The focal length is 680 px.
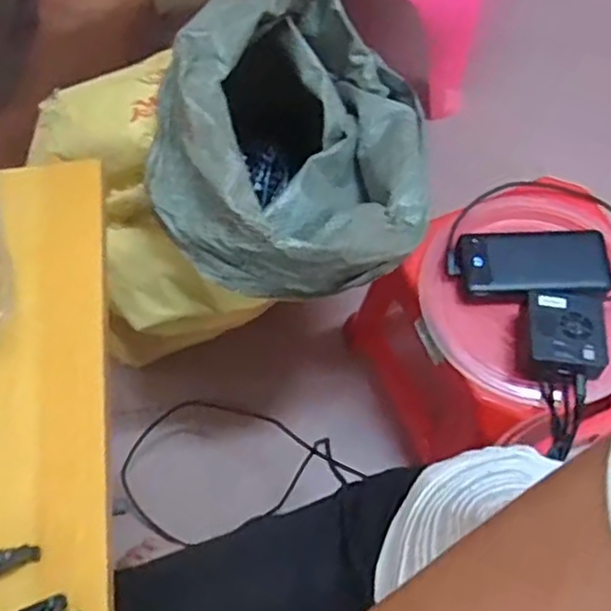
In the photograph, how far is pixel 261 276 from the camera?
1.959 ft

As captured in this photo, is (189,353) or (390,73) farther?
(189,353)

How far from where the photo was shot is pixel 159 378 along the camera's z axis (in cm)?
97.8

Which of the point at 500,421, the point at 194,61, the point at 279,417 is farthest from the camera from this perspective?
the point at 279,417

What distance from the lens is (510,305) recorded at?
71.8 centimetres

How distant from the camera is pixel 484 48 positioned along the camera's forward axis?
1.48m

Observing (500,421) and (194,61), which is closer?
(194,61)

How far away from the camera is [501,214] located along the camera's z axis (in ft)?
2.53

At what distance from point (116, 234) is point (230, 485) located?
1.330ft

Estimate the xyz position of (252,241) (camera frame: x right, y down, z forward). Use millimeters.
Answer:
(-42, -51, 543)

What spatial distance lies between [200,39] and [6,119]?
2.005 feet

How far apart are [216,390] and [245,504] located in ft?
0.57

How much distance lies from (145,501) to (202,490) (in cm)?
7.6

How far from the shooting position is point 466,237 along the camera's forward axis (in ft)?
2.40

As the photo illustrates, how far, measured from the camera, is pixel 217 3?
2.080ft

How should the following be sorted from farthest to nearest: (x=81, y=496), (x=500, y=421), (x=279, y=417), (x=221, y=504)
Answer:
1. (x=279, y=417)
2. (x=221, y=504)
3. (x=500, y=421)
4. (x=81, y=496)

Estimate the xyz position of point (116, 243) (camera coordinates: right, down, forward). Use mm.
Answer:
(-189, -62, 682)

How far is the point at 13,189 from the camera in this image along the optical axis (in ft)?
1.65

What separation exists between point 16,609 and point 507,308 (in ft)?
1.74

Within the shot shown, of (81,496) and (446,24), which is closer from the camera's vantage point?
(81,496)

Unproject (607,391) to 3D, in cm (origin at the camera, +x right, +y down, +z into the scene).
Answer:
(33.5, 9.5, 75.7)

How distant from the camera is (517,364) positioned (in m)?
0.69

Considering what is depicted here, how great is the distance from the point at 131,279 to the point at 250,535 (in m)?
0.28
